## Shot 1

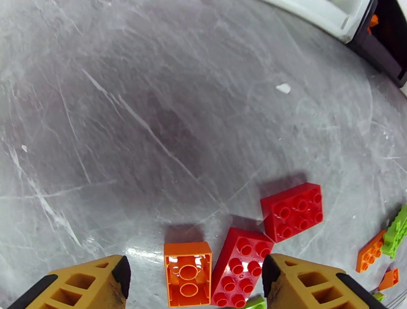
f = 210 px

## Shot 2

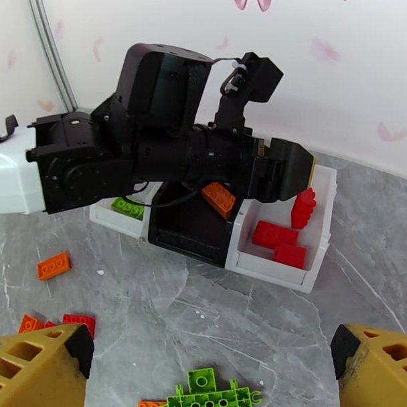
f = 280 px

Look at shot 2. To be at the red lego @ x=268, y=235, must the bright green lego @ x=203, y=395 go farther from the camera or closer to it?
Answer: Farther
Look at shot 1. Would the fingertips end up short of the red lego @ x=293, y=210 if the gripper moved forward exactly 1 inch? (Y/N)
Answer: Y
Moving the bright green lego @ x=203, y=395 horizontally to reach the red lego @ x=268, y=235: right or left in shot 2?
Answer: Right
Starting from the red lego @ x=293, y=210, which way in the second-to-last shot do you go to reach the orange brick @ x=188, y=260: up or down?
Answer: Down
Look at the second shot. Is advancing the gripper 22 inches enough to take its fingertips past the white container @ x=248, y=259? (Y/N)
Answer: Y
